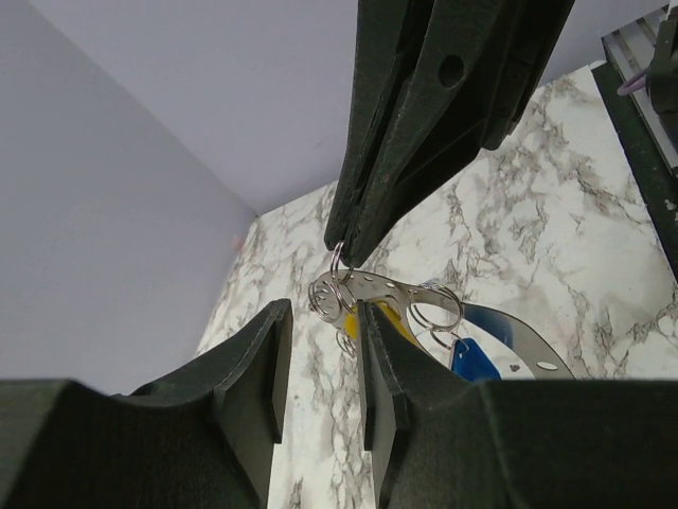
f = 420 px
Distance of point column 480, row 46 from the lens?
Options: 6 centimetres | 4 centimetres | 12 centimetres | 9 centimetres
12 centimetres
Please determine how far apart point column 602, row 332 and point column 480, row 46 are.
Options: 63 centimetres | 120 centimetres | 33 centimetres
33 centimetres
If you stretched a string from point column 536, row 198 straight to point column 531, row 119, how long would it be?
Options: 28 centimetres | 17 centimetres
17 centimetres
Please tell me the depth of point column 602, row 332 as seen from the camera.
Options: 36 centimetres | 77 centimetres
36 centimetres
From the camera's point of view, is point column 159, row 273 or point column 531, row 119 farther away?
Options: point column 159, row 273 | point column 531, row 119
point column 159, row 273
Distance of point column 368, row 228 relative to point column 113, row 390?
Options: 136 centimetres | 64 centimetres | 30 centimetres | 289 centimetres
64 centimetres
